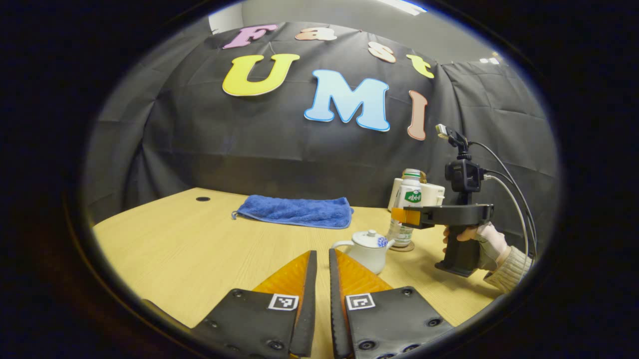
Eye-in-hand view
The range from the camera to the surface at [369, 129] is 66.0 centimetres.
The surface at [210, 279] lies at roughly 15.1 centimetres from the camera.
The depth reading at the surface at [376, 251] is 22.8 centimetres.
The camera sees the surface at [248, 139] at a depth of 60.3 centimetres.
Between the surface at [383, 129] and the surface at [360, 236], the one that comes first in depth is the surface at [360, 236].
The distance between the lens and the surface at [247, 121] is 58.7 centimetres.
